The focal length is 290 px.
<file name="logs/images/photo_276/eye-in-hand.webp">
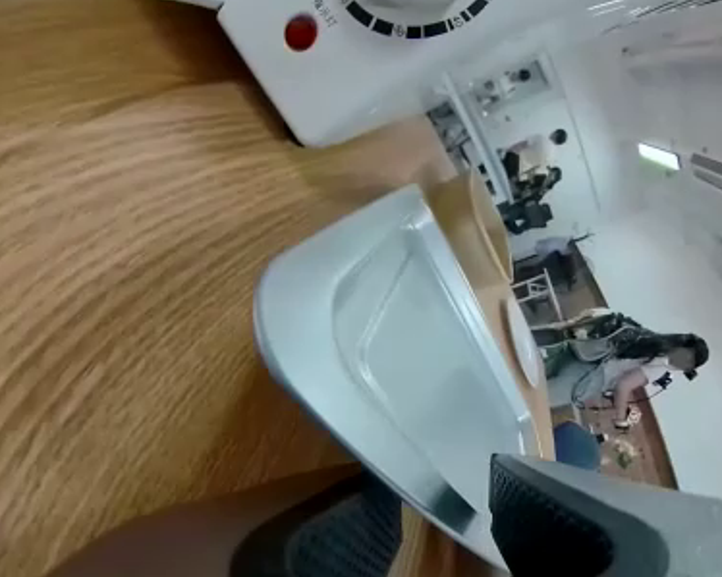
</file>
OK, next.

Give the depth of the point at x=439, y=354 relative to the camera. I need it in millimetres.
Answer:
183 millimetres
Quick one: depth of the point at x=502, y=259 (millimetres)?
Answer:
321 millimetres
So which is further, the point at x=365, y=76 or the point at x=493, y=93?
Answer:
the point at x=493, y=93
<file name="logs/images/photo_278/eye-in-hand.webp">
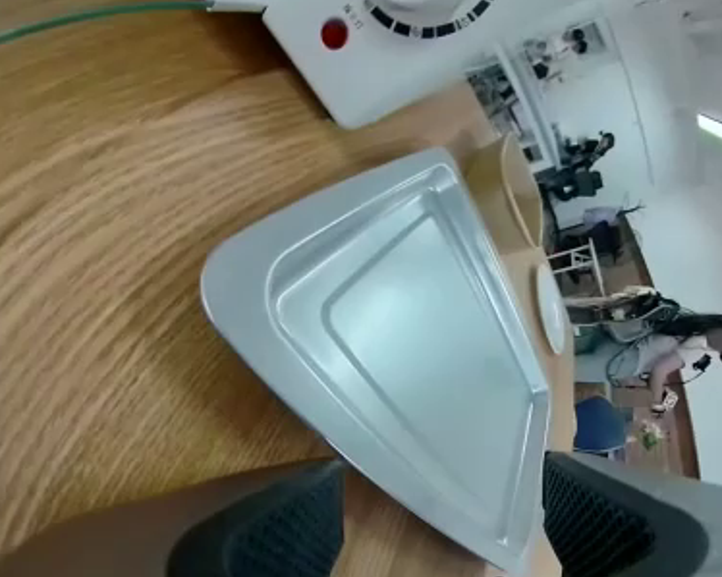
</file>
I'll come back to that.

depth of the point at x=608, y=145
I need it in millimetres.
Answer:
3003 millimetres
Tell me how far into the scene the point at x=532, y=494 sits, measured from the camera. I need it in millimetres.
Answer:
197 millimetres
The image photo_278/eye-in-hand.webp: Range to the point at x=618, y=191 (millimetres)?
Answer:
3389 millimetres
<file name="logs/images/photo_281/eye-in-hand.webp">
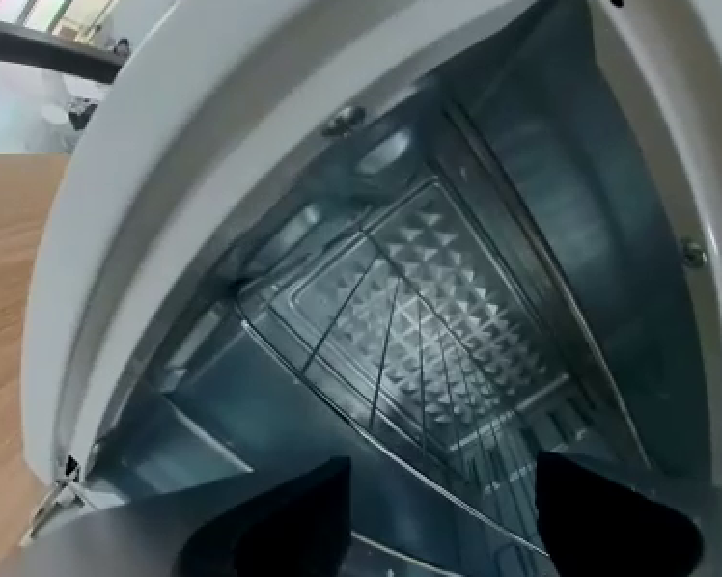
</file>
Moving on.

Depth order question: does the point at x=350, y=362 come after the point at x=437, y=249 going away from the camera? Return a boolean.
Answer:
true
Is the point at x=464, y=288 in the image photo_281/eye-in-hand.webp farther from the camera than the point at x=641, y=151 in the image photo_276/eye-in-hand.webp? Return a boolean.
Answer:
false
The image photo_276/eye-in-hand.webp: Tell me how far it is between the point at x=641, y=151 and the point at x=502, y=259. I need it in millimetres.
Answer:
4782 millimetres
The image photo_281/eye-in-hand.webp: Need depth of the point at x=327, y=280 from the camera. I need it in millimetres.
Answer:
308 millimetres
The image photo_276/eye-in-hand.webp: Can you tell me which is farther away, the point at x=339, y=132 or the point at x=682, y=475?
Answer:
the point at x=682, y=475
